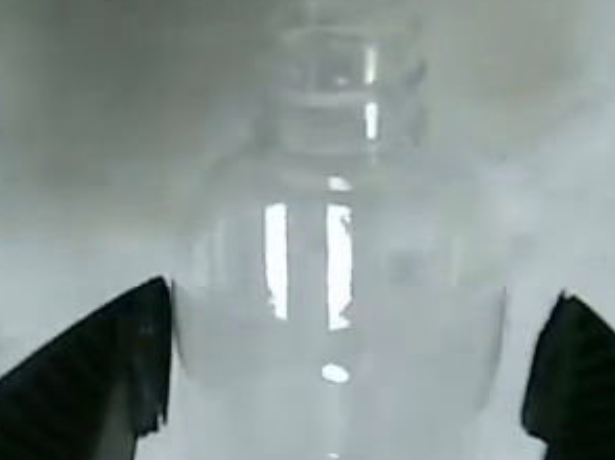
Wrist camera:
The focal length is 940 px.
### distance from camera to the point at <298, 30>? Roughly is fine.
Close to 15 centimeters.

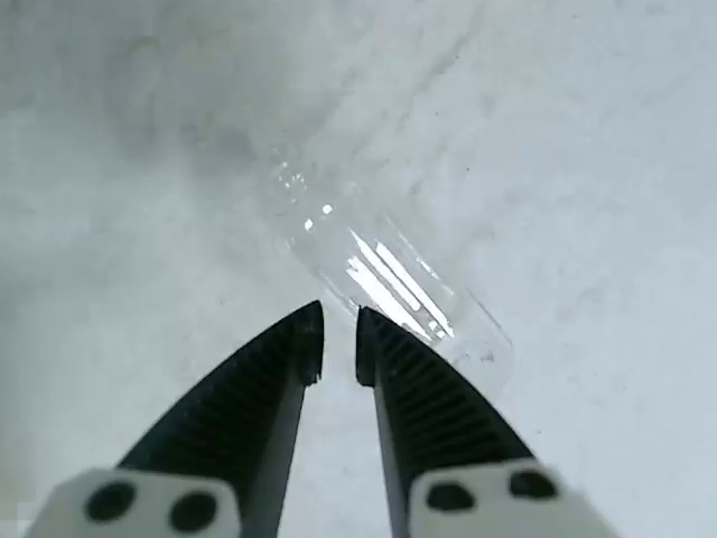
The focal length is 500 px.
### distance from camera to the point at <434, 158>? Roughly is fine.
Close to 22 centimeters.

